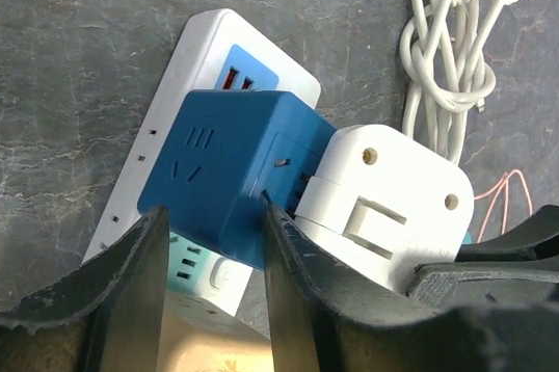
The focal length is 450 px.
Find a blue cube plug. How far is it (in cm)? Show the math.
Position in the image: (246, 140)
Endpoints: (197, 243), (271, 90)
Apparent span = √((271 − 197)² + (243 − 90)²) = 170 px
Real span ≈ 5.9 cm
Distance = focal length × real span / apparent span = 450 × 5.9 / 170 = 15.6 cm
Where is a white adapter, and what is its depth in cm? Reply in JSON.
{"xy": [388, 205], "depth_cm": 16.1}
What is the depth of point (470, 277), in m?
0.151
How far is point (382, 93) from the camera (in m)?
0.331
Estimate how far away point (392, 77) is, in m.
0.335
